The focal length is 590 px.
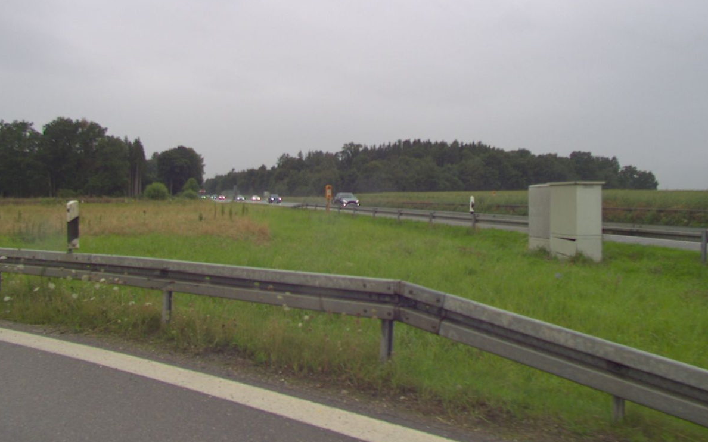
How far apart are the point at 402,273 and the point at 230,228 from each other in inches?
379

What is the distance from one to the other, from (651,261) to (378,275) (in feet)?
21.4

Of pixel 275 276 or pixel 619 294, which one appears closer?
pixel 619 294

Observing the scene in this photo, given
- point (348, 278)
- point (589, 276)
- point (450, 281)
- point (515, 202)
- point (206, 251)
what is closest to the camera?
point (348, 278)

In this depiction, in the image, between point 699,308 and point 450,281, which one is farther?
point 450,281

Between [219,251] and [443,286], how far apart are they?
542 cm

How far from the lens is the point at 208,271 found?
932cm

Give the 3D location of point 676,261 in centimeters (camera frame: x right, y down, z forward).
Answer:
(650, 78, 1248)

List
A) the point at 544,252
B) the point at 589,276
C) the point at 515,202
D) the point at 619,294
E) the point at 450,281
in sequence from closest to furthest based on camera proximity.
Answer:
the point at 619,294 < the point at 450,281 < the point at 589,276 < the point at 544,252 < the point at 515,202

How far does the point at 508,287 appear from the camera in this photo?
8.77 metres

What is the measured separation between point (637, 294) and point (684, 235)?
17.0 ft

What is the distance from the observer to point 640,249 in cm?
1343

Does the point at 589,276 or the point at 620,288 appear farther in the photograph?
the point at 589,276

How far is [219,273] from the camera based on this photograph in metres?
9.12

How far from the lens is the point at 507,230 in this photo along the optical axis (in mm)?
20988

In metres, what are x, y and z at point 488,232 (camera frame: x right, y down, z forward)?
(4.70, 0.36, 21.32)

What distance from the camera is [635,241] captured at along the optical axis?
14874 mm

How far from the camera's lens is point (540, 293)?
27.3 feet

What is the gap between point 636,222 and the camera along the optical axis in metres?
14.3

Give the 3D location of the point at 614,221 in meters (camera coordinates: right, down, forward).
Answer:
(6.28, 0.01, 14.76)

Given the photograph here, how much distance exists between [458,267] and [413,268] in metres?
0.85

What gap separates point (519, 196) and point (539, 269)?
3635 cm

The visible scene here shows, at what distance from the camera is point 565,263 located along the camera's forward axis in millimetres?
10841
